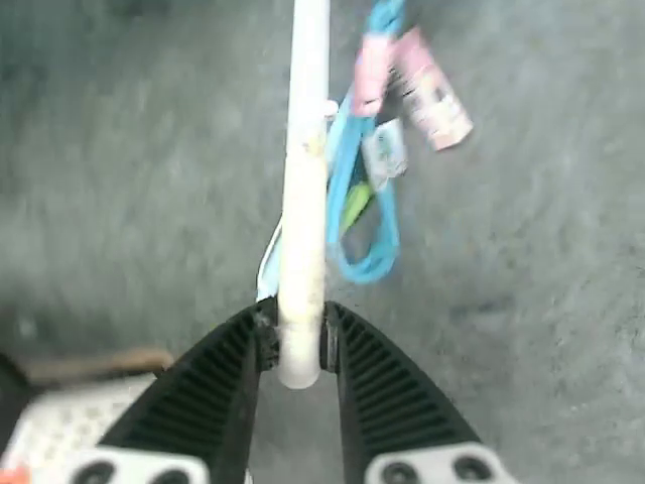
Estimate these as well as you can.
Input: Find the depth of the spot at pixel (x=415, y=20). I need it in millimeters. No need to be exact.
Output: 240 millimeters.
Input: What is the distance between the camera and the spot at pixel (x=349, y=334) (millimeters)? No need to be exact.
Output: 120 millimeters.
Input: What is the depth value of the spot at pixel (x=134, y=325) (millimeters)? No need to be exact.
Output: 223 millimeters.
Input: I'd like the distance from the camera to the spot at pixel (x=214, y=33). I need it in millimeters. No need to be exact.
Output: 218 millimeters.
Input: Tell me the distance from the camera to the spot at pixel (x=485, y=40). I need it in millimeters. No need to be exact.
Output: 251 millimeters.
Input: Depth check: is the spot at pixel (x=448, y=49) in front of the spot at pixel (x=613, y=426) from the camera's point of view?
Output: Yes.
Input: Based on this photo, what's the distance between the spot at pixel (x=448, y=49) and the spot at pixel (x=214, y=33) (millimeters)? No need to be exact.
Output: 123 millimeters.
